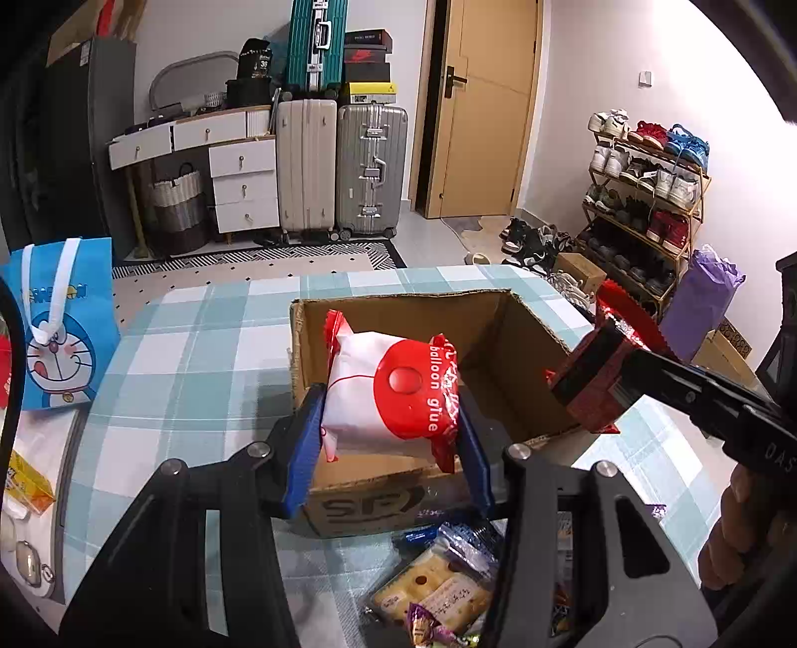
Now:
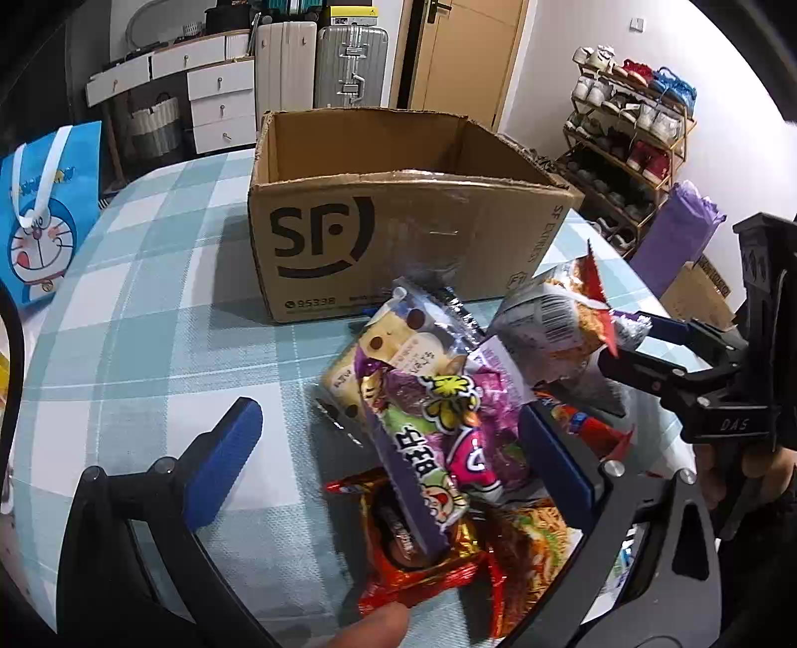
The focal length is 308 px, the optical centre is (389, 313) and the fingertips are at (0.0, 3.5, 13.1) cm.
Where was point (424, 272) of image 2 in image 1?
[463, 505]
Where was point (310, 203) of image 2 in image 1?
[362, 496]
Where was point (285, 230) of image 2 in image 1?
[337, 507]
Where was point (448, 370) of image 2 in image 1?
[480, 605]
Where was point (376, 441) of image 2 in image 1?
out of view
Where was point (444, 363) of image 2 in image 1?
[478, 596]
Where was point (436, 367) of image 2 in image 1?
[472, 600]
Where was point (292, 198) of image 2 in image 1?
[344, 494]
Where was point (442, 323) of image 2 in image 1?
[478, 567]
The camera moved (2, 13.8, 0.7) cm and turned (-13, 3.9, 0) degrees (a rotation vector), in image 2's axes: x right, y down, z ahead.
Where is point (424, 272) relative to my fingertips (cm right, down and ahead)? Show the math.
Match in image 1: (463, 505)
Lens distortion: too large to triangulate
Depth by eye ≈ 24.2 cm
Right of the camera = (x − centre x) × depth / focal length = (424 − 389) × 24.2 / 308 = 2.8 cm
Down from the camera = (y − centre y) × depth / focal length = (272 − 313) × 24.2 / 308 = -3.2 cm
From the fingertips = (right, down, depth) − fingertips = (2.8, -3.2, 24.2) − (0.0, 3.5, 13.1) = (2.8, -6.7, 11.1) cm
Between the fingers? no
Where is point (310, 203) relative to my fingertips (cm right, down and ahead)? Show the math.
Match in image 1: (362, 496)
Lens distortion: too large to triangulate
Depth by eye ≈ 16.9 cm
Right of the camera ≈ -4.7 cm
Down from the camera ≈ -6.5 cm
From the fingertips = (right, down, depth) − fingertips = (-4.7, -6.5, 16.9) − (0.0, 3.5, 13.1) = (-4.7, -10.0, 3.8) cm
Between the fingers? no
